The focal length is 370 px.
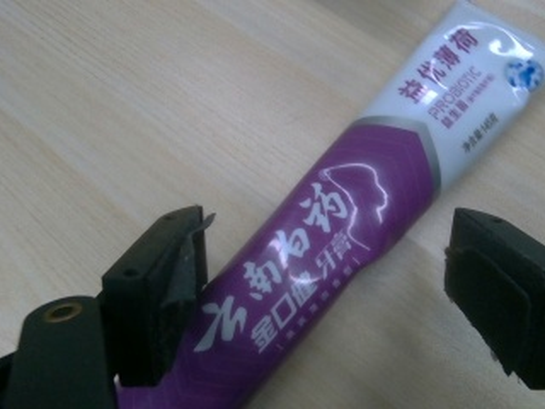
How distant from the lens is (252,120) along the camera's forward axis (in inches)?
5.43

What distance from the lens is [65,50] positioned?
155 mm

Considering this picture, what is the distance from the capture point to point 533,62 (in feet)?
0.382

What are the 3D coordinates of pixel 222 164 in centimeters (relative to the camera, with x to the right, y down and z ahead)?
(-1.8, -1.4, 13.5)

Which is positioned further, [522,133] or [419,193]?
[522,133]

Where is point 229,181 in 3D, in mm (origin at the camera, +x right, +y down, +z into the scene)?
(-15, -8, 133)

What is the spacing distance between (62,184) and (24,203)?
1.5cm

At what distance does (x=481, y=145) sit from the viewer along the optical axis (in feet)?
0.363

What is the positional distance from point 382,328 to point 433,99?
2.87 inches

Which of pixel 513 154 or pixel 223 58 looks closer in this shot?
pixel 513 154

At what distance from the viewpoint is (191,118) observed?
0.141 m

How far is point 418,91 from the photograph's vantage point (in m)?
0.113

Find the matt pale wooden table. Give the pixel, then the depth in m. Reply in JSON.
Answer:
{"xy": [60, 128], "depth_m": 0.146}

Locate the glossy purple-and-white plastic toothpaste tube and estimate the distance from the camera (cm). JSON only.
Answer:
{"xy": [341, 230], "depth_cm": 9.8}

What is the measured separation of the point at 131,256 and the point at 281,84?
93 mm

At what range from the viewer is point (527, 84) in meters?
0.114

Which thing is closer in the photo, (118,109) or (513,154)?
(513,154)

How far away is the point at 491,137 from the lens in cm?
11.1
